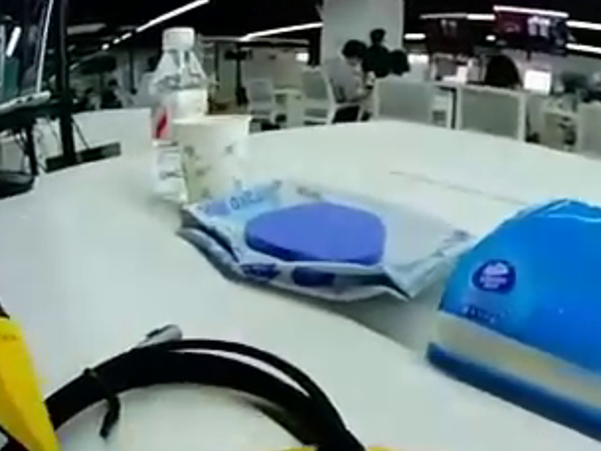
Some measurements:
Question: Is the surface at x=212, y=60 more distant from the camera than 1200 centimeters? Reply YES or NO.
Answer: NO

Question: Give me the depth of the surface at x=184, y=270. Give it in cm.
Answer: 26.8

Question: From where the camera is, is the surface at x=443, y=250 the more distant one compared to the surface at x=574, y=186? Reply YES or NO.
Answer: NO

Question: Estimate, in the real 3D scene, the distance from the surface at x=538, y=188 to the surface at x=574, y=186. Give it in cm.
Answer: 8.6

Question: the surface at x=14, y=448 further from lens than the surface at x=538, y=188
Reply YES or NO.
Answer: NO

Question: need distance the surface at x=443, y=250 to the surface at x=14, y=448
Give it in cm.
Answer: 23.1

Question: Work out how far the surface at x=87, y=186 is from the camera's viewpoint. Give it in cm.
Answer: 51.9

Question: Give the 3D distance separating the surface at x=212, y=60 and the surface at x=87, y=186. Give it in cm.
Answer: 495.1

